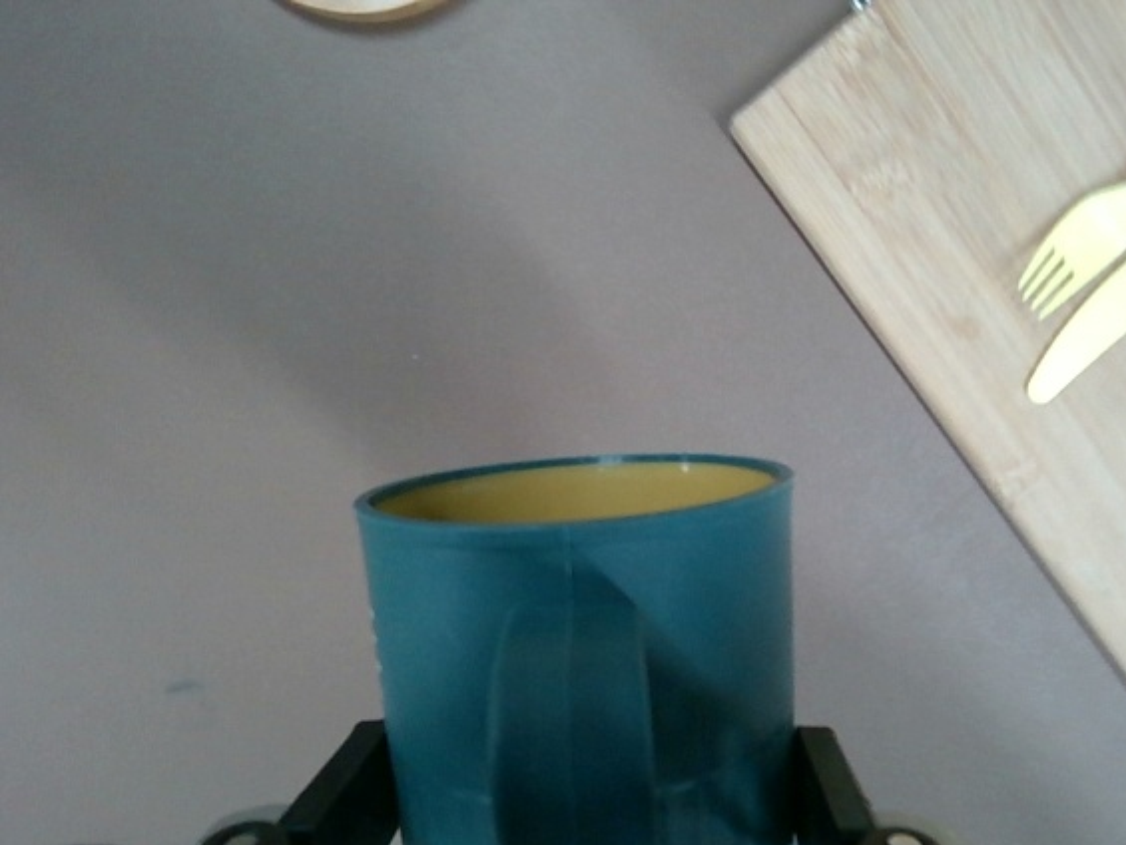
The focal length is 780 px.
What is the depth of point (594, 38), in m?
0.301
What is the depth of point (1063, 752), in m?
0.370
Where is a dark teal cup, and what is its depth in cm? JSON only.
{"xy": [582, 616], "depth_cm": 11.0}
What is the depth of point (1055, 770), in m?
0.373
